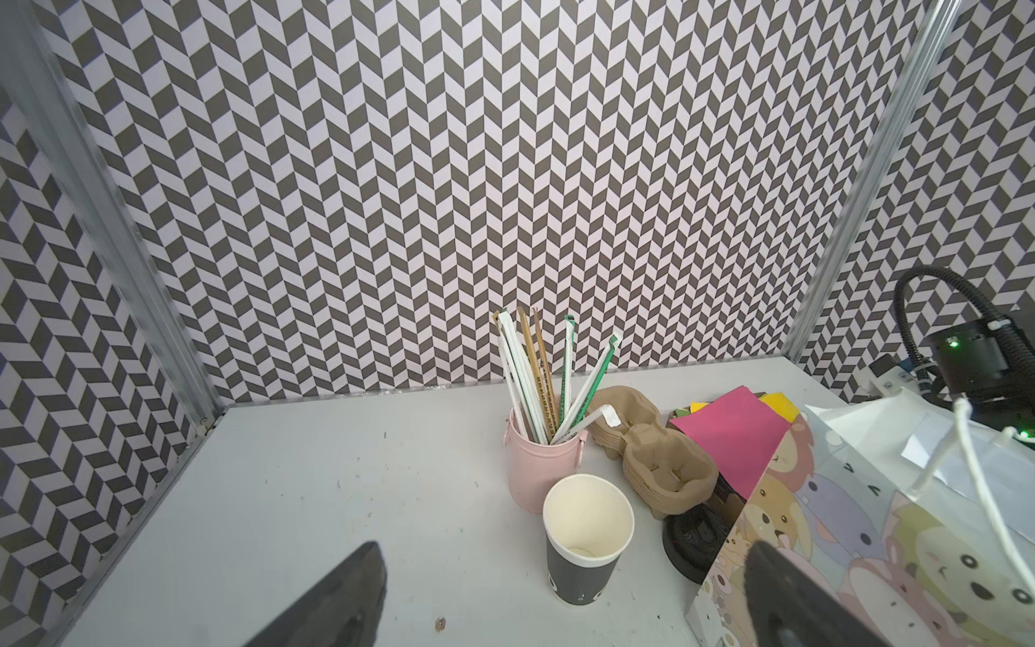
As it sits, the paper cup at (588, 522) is 11 cm tall.
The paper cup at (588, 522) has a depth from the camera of 39 cm.
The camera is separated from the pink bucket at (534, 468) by 44 cm.
